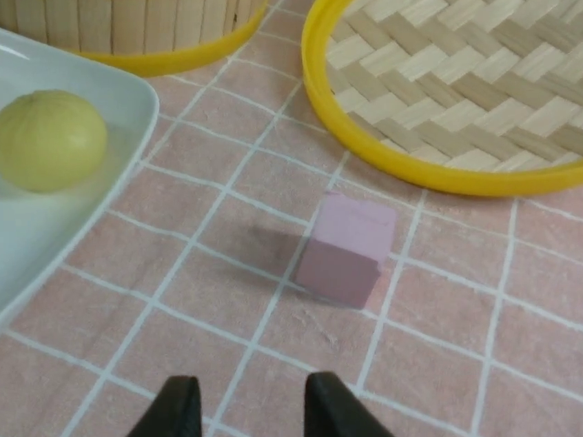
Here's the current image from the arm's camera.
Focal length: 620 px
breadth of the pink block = 0.033 m.
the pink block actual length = 0.047 m.
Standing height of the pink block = 0.034 m.
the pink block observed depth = 0.267 m.
